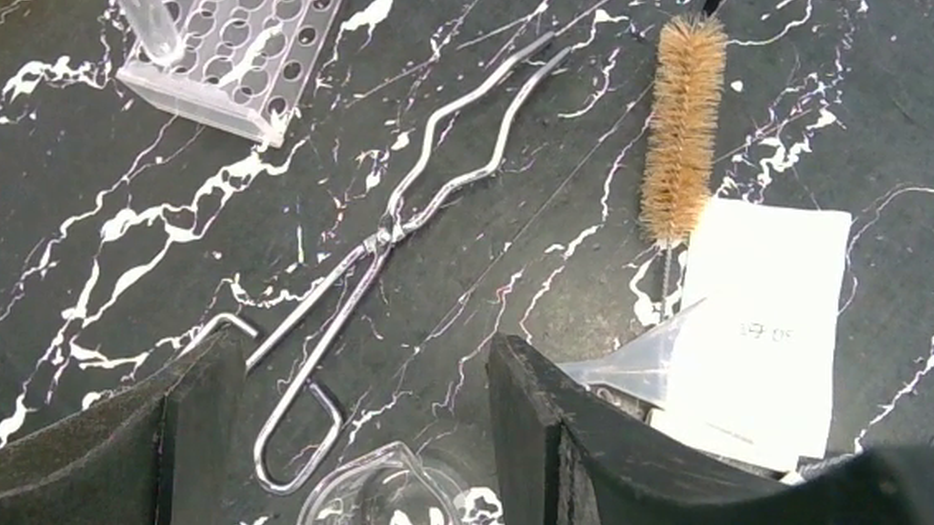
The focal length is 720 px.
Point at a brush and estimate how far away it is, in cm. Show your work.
Location: (692, 35)
Edge pixels: (661, 301), (696, 17)
Size in the image = √((696 − 661)² + (301 − 17)²) = 286 px
Physical size ≈ 11.6 cm
Depth = focal length × physical size ÷ size in the image = 720 × 11.6 ÷ 286 = 29.2 cm
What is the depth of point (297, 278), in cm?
32.9
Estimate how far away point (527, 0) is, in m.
0.331
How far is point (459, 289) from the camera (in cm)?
31.2
